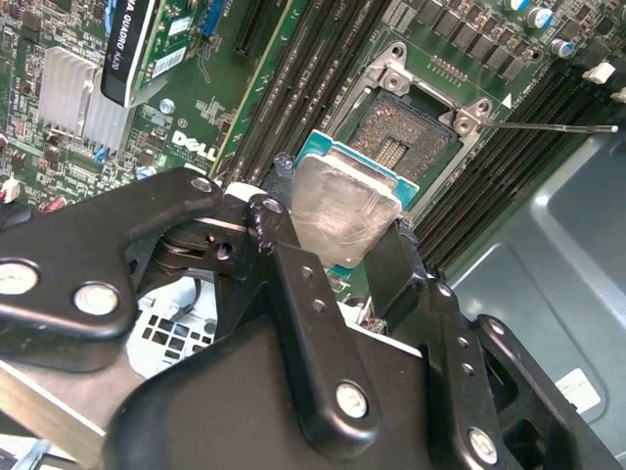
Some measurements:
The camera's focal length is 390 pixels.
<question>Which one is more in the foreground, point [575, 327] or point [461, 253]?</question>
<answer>Point [575, 327]</answer>
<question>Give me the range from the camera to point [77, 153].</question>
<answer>22.6 centimetres</answer>
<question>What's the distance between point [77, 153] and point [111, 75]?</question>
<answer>11.3 centimetres</answer>
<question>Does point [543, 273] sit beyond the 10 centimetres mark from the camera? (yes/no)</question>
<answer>Yes</answer>
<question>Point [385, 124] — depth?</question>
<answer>21.0 centimetres</answer>
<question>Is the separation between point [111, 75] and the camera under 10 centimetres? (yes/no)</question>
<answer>No</answer>
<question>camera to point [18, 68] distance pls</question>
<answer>20.0 centimetres</answer>
